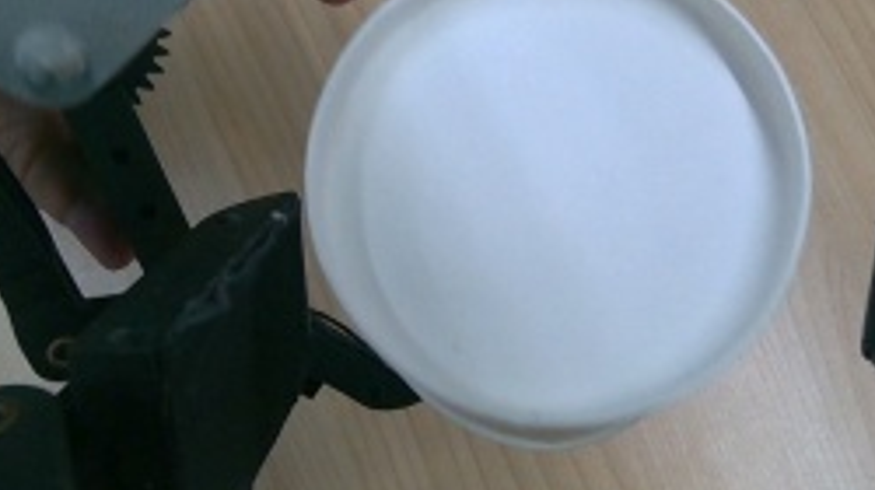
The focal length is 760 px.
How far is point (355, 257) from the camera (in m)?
0.09
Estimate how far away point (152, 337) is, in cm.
6.3
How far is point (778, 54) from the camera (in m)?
0.28
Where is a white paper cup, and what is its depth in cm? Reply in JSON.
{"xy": [561, 166], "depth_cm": 8.8}
